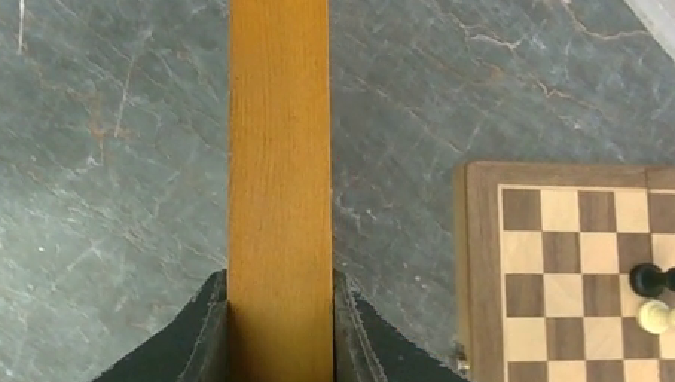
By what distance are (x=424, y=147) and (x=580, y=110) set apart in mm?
136

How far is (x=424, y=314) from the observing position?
1.547ft

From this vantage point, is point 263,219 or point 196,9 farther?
point 196,9

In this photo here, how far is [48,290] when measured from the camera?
415 millimetres

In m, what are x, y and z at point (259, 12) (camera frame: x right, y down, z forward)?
(-0.016, -0.037, 0.133)

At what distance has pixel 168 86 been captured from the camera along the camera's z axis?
455mm

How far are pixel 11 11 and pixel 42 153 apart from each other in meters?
0.105

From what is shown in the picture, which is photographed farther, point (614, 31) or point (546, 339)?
point (614, 31)

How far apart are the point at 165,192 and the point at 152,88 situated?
76mm

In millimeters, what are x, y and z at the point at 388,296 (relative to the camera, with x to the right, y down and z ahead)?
(36, 77, 468)

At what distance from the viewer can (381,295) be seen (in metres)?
0.467

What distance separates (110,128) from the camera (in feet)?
1.449

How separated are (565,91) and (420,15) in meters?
0.132

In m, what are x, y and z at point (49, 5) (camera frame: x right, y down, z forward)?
(-0.205, -0.132, 0.446)

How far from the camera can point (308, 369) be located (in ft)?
0.396

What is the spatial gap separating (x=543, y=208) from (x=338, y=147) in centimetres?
15.5

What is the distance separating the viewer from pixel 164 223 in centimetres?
43.9

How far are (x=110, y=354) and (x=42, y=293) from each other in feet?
0.201

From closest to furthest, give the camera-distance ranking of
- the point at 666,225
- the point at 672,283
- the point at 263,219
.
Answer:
1. the point at 263,219
2. the point at 672,283
3. the point at 666,225

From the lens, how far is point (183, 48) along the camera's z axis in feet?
1.517

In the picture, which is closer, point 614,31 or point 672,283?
point 672,283

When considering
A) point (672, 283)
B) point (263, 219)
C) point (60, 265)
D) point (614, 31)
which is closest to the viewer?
point (263, 219)

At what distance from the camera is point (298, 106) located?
5.12 inches
